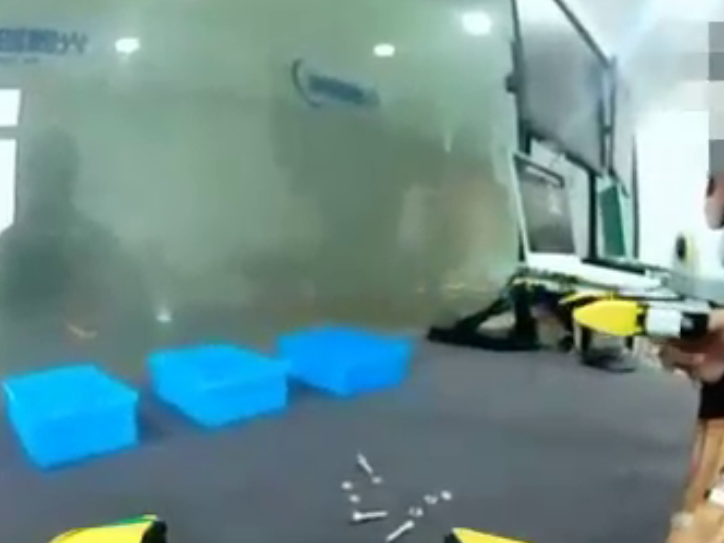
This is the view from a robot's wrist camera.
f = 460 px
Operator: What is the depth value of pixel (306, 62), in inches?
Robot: Approximately 34.3 in.
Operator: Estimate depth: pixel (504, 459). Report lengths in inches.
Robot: Approximately 15.4 in.
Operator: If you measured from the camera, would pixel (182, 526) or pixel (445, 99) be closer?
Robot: Pixel (182, 526).
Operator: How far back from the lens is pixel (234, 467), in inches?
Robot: Approximately 14.3 in.
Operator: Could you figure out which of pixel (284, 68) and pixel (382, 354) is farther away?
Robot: Pixel (284, 68).
